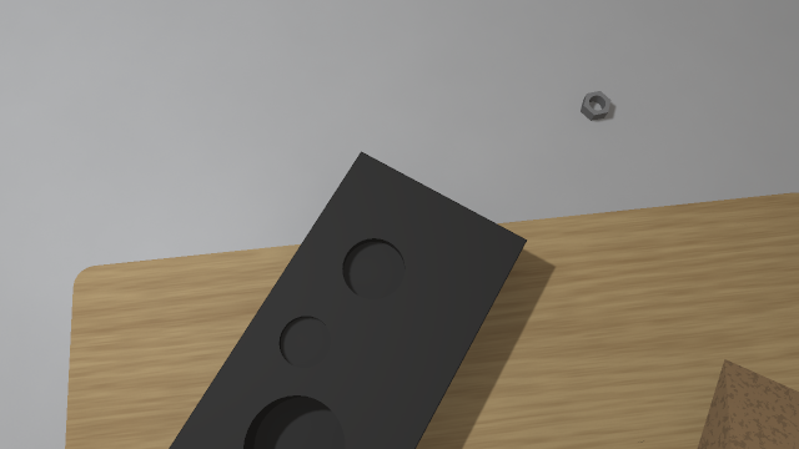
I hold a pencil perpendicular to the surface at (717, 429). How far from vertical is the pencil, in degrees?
90
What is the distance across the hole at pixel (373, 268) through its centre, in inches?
1.1
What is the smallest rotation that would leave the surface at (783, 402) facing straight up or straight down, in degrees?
34
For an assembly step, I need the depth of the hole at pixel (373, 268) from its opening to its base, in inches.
0.2
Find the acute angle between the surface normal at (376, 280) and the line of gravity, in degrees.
0
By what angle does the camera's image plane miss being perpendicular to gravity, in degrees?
17
